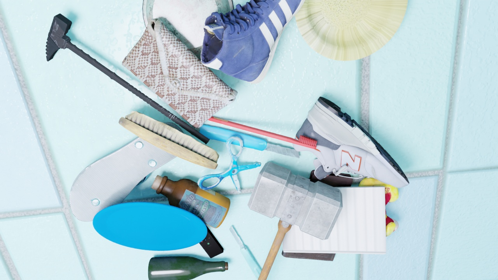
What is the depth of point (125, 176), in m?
0.682
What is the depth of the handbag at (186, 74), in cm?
61.6
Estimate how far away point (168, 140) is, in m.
0.634
